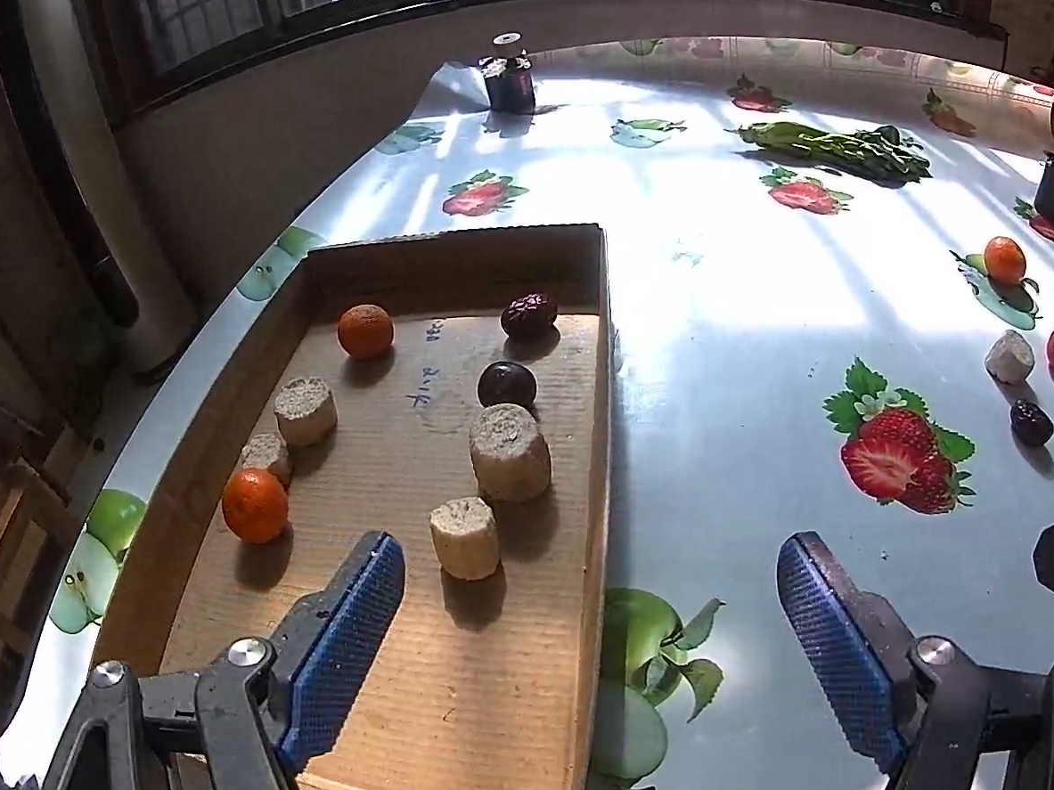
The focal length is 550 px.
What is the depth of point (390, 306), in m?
0.32
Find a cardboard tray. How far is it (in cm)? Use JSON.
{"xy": [462, 737], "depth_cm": 15.4}
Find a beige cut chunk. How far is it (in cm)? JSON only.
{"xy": [462, 525], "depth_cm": 18.8}
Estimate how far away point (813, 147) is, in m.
0.44
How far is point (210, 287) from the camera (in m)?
1.65
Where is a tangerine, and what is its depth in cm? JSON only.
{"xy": [255, 500], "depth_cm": 19.7}
